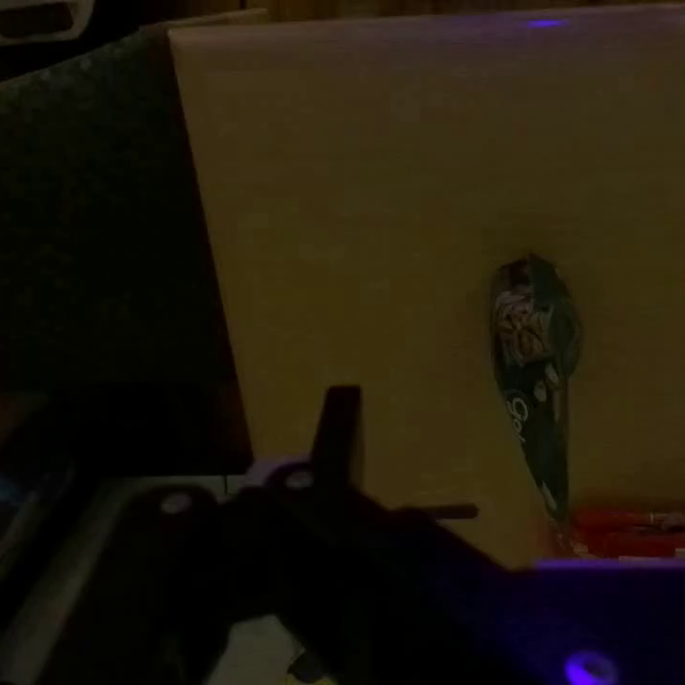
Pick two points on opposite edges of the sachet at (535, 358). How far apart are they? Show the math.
Real span: about 16.8 cm
Edges: (535, 255), (535, 483)
Span in pixels = 483 - 255 = 228 px
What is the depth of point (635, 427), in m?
0.597
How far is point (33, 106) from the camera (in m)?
0.783
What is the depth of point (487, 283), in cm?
54.1
